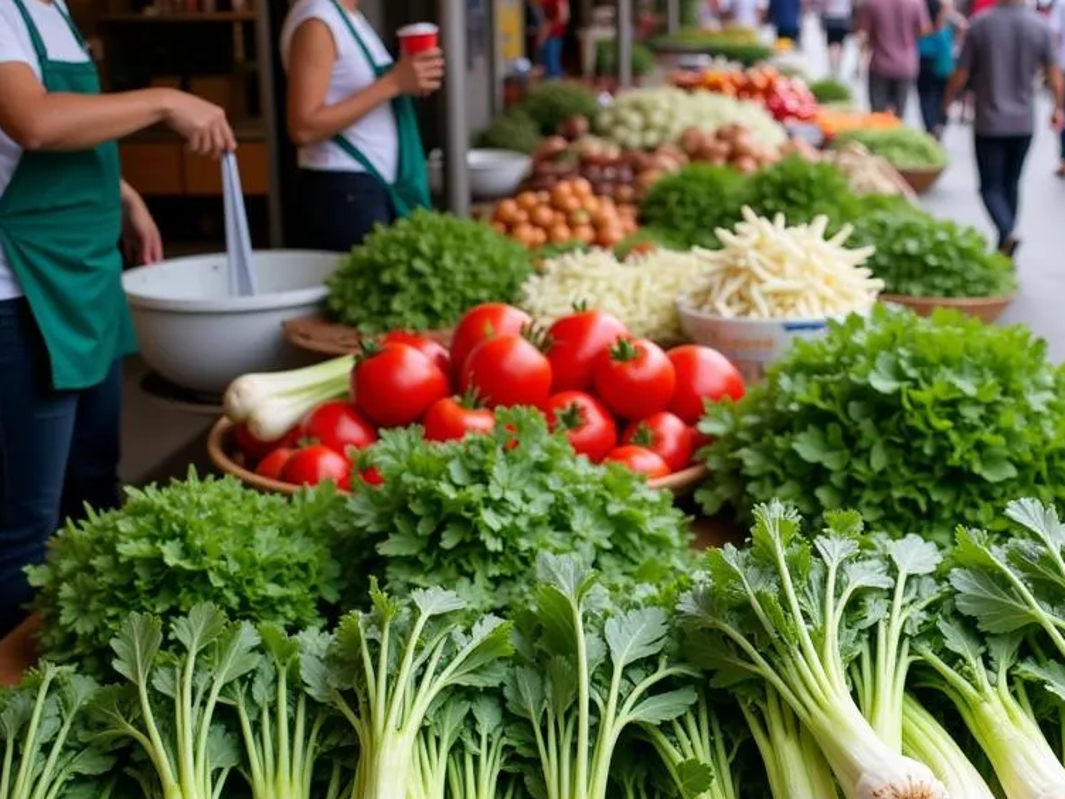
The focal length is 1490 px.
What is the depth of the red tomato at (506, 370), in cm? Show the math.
Edge pixels: (461, 374), (552, 374)
True size ≈ 17.6 cm
Size in the image = 552 - 461 = 91 px
Depth = focal length * true size / size in the image = 1490 * 17.6 / 91 = 288.2 cm
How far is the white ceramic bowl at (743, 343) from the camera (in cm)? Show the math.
Edge pixels: (678, 311), (826, 325)
True size ≈ 33.6 cm
Size in the image = sqrt((826 - 678)^2 + (325 - 311)^2) = 149 px
Depth = focal length * true size / size in the image = 1490 * 33.6 / 149 = 336.0 cm
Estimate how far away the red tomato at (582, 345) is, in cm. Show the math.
Edge pixels: (546, 336), (628, 336)
True size ≈ 16.8 cm
Size in the image = 628 - 546 = 82 px
Depth = focal length * true size / size in the image = 1490 * 16.8 / 82 = 305.3 cm
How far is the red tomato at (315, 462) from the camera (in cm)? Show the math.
Edge pixels: (283, 466), (350, 466)
True size ≈ 12.1 cm
Size in the image = 350 - 283 = 67 px
Depth = focal length * true size / size in the image = 1490 * 12.1 / 67 = 269.1 cm
